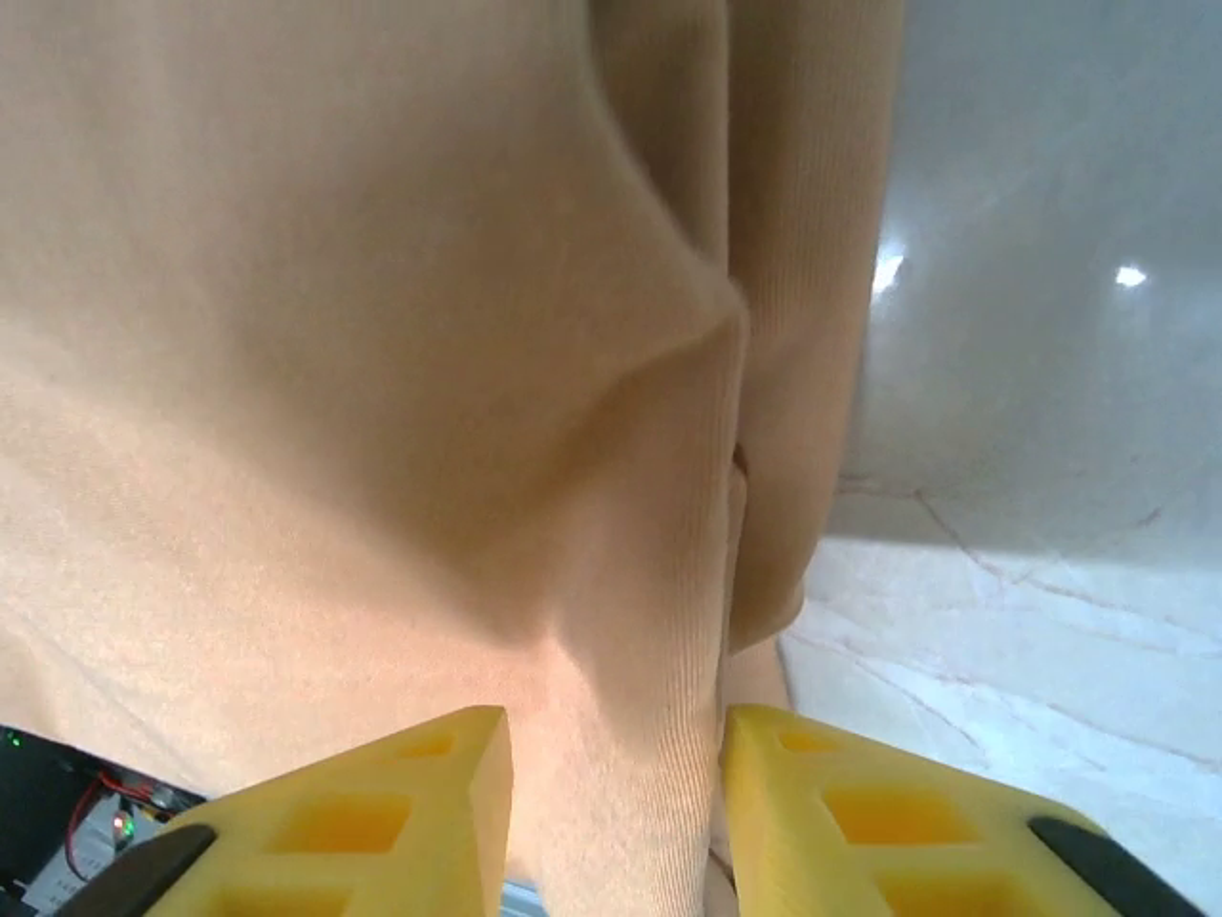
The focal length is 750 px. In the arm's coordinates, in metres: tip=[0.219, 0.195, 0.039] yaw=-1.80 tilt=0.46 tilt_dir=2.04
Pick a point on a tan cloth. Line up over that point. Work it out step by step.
Tan cloth: at (409, 306)
Spot straight below the gripper: (626, 712)
Offset right in the picture ≈ -0.039 m
Offset up in the picture ≈ 0.037 m
Picture right, in the arm's axes = (cos(yaw), sin(yaw)) = (cos(-1.80), sin(-1.80)) = (-0.227, -0.974)
Picture up, in the arm's axes = (-sin(yaw), cos(yaw)) = (0.974, -0.227)
Move = offset right · picture right + offset up · picture up = -0.039 · (-0.227, -0.974) + 0.037 · (0.974, -0.227) = (0.045, 0.030) m
New position = tip + move = (0.219, 0.195) + (0.045, 0.030) = (0.264, 0.225) m
Distance to move = √(0.045² + 0.030²) = 0.054 m
Lined up to begin with (within 0.02 m)? 0.054 ≥ 0.02, so no
